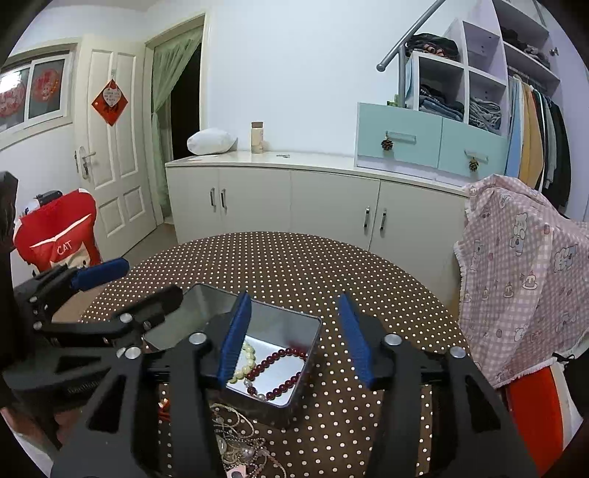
Operator: depth of point column 281, row 215
Robot: 103.8 cm.
Operator: How far is point column 281, row 215 from point column 409, row 157?
Robot: 63.1 cm.
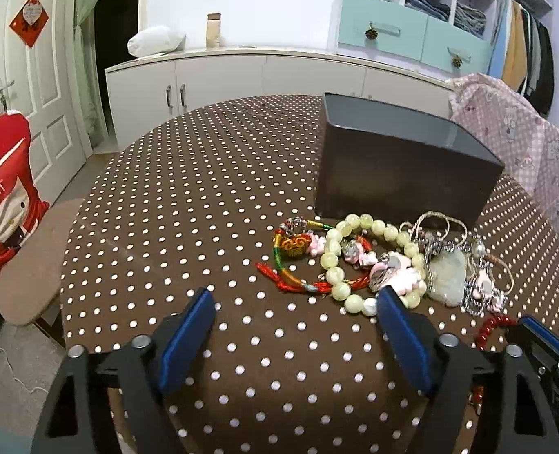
Operator: depth of point column 266, row 111
Robot: 34.9 cm.
Operator: How far is point column 462, row 129 from point column 266, row 111?
Robot: 26.8 cm.
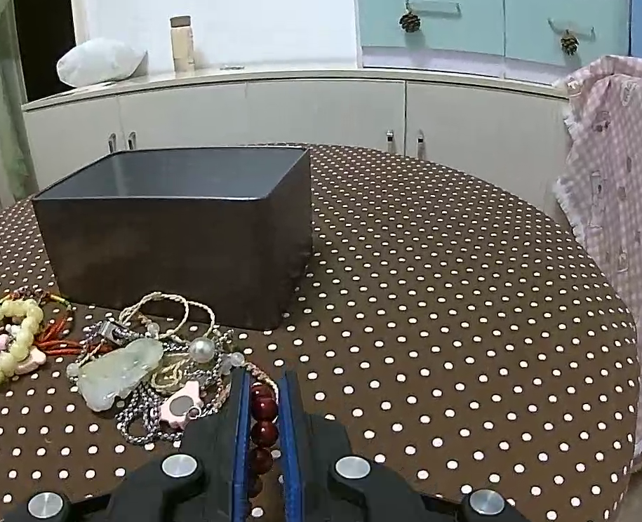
Operator: depth of point column 146, row 309
Robot: 21.9 cm.
Operator: How far is point column 146, row 309 from point column 628, row 319?
Robot: 28.1 cm.
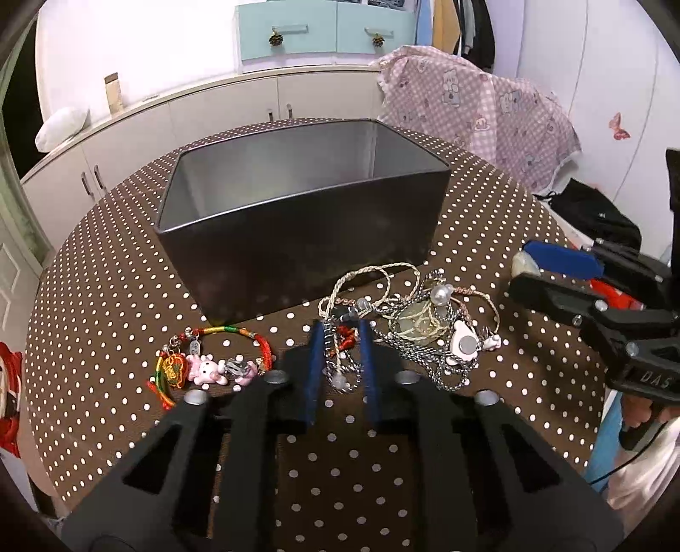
Operator: depth of point column 164, row 210
Robot: 9.4 cm.
Operator: How far is point column 376, row 469 from point column 164, row 210?
Robot: 14.3 cm.
